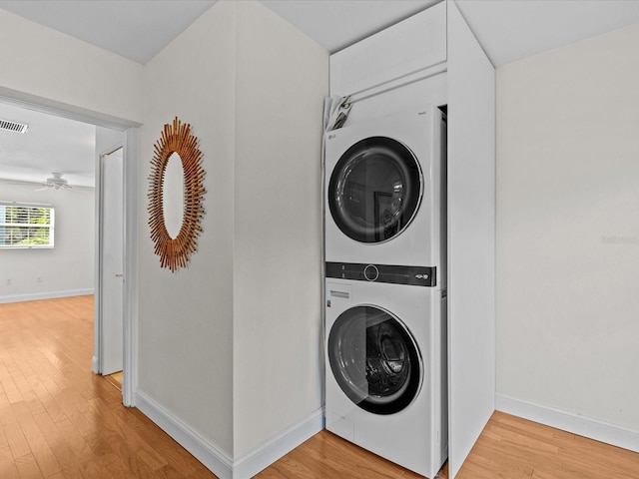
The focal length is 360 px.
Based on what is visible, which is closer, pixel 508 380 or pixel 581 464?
pixel 581 464

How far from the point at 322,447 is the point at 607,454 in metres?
1.55

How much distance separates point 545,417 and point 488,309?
0.76 meters

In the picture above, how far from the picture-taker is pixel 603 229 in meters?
2.10

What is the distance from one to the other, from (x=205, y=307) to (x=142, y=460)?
880mm

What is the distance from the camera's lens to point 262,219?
5.97ft

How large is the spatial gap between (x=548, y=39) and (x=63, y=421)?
381 centimetres

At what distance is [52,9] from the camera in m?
1.86

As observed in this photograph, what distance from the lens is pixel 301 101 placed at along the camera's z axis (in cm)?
206

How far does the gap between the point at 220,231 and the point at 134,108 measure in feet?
4.24

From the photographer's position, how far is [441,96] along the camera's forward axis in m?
1.78

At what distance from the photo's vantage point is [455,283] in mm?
1740

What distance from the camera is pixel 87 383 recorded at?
2.89 m

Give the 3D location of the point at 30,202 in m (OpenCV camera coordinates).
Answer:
(-5.69, -0.74, 7.05)

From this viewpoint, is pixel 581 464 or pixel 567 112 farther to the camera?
pixel 567 112

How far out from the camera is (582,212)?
217cm

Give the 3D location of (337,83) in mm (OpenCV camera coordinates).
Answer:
(113, -959, 2195)

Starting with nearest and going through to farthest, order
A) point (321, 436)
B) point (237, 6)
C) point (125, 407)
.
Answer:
point (237, 6) → point (321, 436) → point (125, 407)

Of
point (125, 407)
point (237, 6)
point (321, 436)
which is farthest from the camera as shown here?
point (125, 407)

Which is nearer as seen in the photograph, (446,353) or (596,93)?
(446,353)

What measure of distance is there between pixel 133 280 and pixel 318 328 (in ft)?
4.38

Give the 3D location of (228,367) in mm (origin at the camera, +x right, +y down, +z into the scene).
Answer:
(-438, 615, 1714)

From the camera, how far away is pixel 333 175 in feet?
6.73
